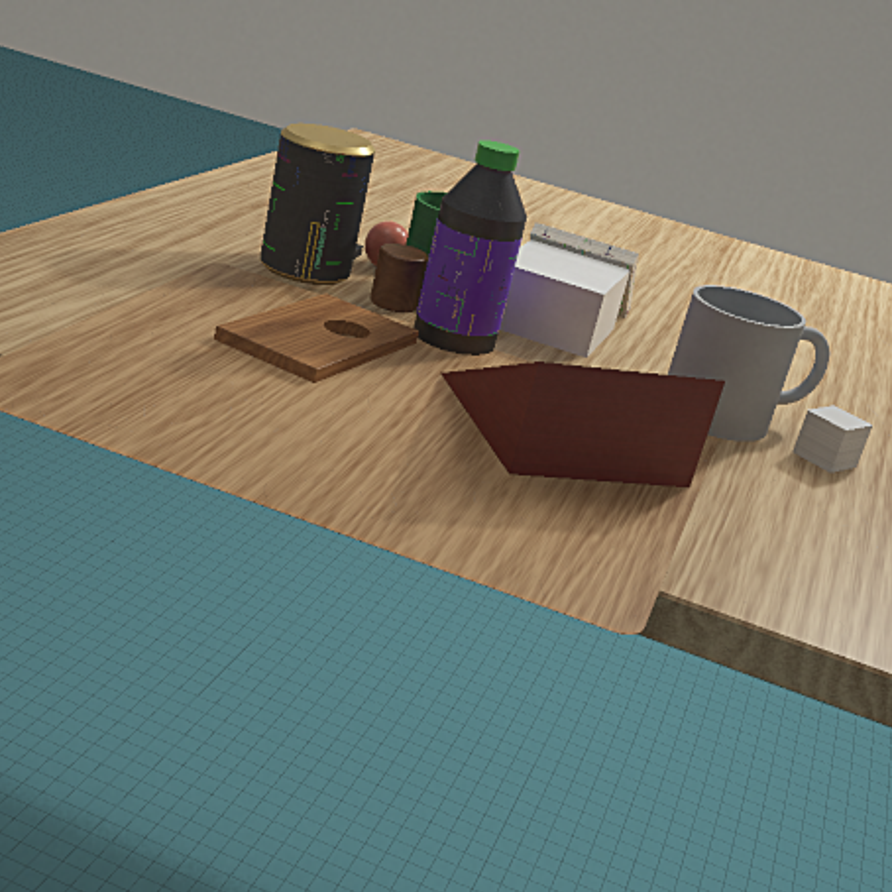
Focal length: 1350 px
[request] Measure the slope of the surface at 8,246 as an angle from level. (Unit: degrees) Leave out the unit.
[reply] 0
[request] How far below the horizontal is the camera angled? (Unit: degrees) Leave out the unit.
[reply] 23
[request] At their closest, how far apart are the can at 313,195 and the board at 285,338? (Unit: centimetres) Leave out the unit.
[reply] 4.4
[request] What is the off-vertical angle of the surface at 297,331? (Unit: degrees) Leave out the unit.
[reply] 90
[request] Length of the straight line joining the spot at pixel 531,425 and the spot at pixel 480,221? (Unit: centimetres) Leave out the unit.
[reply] 20.7
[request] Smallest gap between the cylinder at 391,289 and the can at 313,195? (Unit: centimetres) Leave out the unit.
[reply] 2.8
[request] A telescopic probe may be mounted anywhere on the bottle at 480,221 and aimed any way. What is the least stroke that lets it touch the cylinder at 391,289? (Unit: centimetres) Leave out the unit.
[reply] 2.0
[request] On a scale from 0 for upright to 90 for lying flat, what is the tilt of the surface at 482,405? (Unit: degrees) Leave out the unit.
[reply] 0
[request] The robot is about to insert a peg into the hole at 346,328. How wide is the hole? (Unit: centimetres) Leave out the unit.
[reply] 3.3
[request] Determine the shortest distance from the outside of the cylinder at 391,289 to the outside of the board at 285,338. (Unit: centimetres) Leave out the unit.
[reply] 4.1
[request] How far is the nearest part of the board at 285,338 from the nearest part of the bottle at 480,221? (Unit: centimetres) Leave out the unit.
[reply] 0.9
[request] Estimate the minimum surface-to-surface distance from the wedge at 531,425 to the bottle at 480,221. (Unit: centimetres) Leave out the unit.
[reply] 4.1
